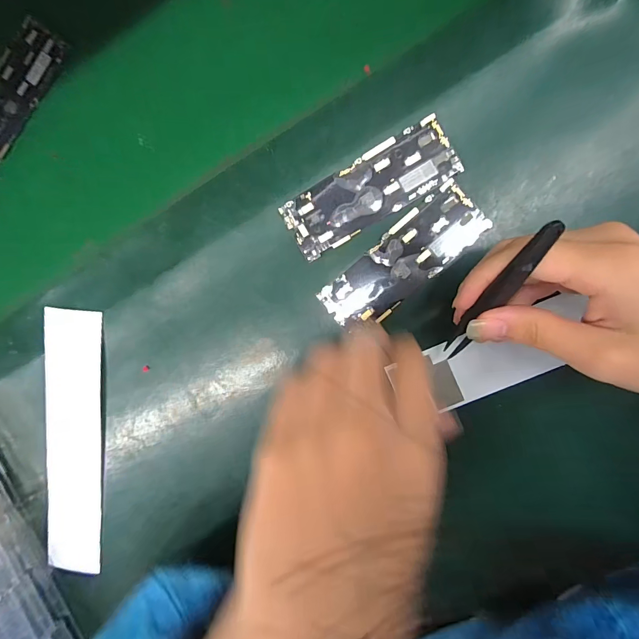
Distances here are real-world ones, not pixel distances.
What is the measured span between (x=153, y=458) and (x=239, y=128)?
0.27 meters

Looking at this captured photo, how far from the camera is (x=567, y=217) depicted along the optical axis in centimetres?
22.3

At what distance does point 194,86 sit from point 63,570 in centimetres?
41.2

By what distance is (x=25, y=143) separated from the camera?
293 mm

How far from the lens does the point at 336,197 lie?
245 millimetres

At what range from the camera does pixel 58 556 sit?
334 millimetres

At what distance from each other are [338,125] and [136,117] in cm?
17.2

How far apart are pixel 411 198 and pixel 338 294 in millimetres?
85

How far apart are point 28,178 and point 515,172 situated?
0.38 metres

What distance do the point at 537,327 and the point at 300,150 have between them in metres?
0.19

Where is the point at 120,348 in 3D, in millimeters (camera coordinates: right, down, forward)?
(-152, 21, 295)

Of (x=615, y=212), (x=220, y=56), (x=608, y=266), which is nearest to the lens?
(x=608, y=266)

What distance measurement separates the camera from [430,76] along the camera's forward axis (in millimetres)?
222

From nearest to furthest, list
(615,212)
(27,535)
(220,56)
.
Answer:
(615,212), (220,56), (27,535)

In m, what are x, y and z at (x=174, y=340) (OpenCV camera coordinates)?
(-0.110, 0.014, 0.288)

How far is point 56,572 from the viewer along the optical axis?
1.102 ft

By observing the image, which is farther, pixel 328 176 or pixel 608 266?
pixel 328 176

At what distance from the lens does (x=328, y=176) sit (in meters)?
0.24

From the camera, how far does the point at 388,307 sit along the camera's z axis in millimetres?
252

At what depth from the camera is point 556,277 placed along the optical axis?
0.17 m

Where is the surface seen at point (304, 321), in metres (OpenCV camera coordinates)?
(-0.010, 0.000, 0.263)

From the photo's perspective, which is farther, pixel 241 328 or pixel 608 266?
pixel 241 328
